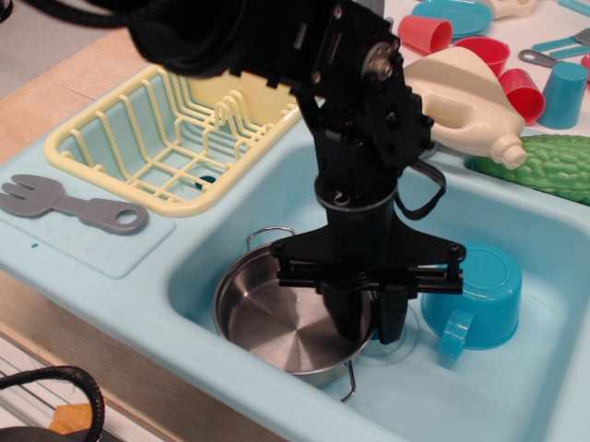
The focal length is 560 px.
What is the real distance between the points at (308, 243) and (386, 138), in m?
0.09
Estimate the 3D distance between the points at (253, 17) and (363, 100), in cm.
7.7
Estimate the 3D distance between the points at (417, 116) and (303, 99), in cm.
5.0
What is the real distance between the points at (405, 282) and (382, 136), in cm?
9.6
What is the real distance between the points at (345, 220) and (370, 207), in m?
0.02
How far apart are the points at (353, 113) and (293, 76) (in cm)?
6.8
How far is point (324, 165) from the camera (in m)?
0.26
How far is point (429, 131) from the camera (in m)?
0.26
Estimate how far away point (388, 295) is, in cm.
29.6
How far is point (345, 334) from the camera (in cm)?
32.9
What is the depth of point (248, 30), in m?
0.15
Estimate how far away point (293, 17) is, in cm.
18.0
